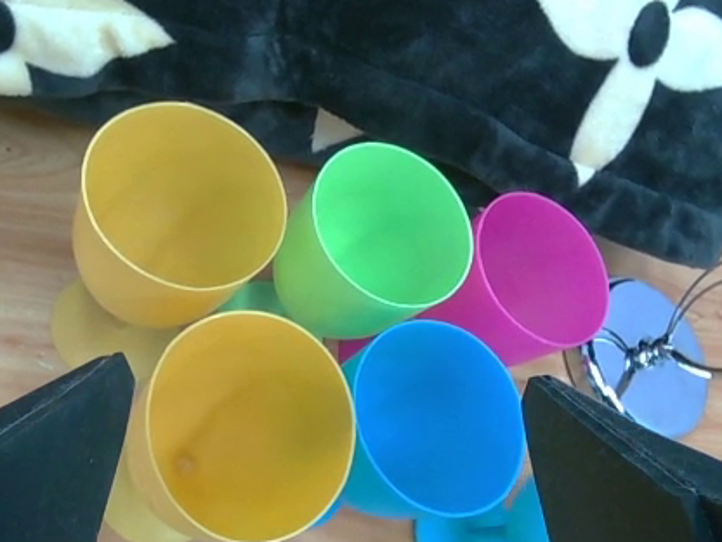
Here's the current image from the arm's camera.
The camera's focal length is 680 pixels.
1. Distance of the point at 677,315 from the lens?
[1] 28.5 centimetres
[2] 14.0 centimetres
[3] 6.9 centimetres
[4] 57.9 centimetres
[4] 57.9 centimetres
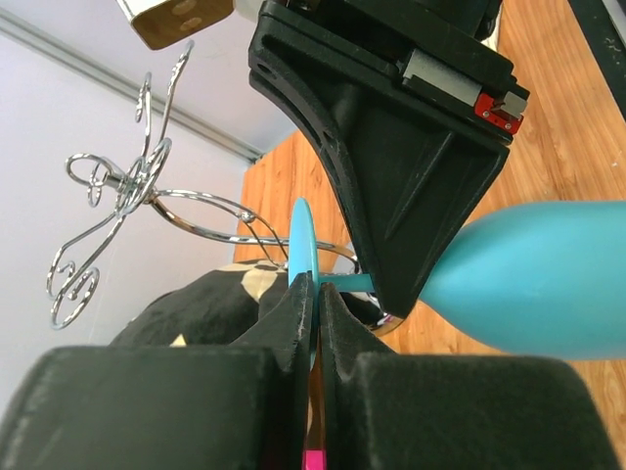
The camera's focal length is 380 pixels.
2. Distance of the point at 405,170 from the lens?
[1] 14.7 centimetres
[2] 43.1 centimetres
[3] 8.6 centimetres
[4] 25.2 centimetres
[1] 14.7 centimetres
